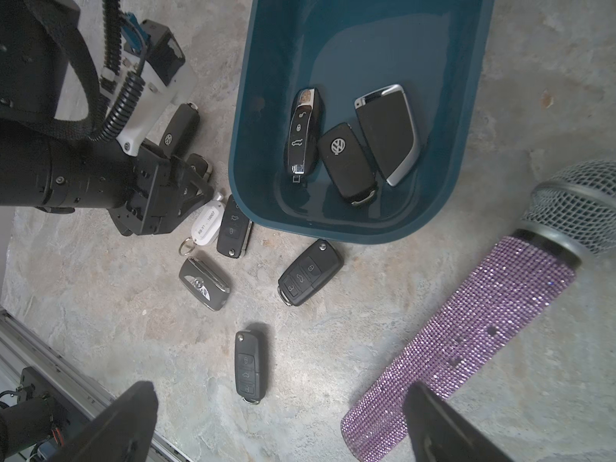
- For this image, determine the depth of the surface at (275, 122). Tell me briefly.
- Somewhere near 26.5 centimetres.
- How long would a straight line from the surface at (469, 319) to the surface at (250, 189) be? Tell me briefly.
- Estimated: 19.0 centimetres.
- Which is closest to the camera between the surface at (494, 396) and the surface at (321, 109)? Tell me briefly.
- I'd say the surface at (494, 396).
